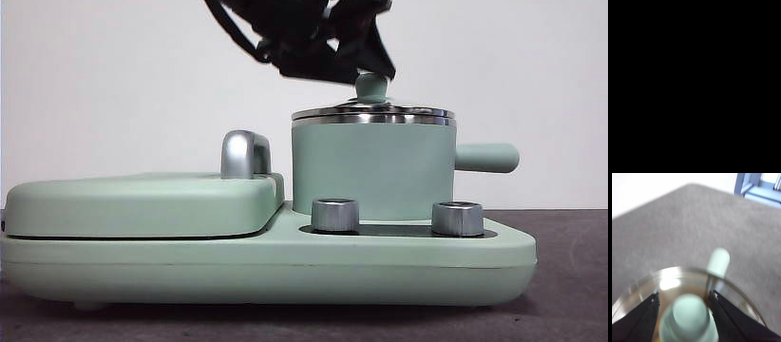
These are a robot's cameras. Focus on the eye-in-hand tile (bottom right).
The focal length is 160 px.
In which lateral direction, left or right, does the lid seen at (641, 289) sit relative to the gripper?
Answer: Left.
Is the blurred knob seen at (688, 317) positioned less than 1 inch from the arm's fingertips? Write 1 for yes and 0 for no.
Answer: 1
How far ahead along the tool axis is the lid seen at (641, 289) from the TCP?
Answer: Roughly 55 millimeters.
